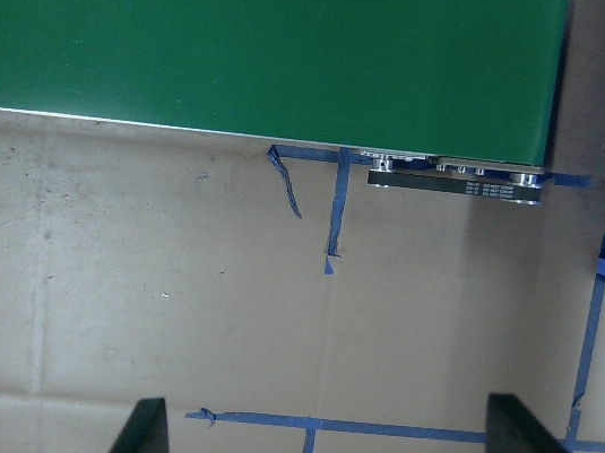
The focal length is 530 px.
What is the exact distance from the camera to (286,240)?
1.486 ft

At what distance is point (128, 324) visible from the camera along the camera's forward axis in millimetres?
456

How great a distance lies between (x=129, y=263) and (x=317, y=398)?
0.204 metres

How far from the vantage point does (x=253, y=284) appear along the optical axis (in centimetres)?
45.7

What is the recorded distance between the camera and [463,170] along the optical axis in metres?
0.388

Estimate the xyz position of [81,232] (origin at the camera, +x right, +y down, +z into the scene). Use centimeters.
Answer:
(-18.8, 0.5, 44.3)

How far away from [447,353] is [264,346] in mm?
163

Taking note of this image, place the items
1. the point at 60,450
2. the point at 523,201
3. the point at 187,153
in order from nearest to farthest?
the point at 523,201 → the point at 187,153 → the point at 60,450

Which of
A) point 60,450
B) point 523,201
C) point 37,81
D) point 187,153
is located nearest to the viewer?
point 37,81

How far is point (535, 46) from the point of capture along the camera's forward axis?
0.373 meters

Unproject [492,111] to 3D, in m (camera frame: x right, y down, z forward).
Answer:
(0.135, -0.082, 0.377)

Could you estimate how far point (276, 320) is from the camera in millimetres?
462

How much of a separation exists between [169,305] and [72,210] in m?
0.115

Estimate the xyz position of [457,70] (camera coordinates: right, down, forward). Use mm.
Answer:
(109, -110, 372)

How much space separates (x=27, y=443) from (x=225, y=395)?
0.184 meters

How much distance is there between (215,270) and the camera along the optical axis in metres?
0.453

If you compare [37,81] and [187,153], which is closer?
[37,81]

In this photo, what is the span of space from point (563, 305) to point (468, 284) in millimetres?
88

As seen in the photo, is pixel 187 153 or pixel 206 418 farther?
pixel 206 418

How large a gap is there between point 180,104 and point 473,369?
0.339m

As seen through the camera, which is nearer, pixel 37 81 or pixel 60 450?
pixel 37 81

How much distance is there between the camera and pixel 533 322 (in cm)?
47.4

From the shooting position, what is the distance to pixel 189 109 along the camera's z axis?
365 mm
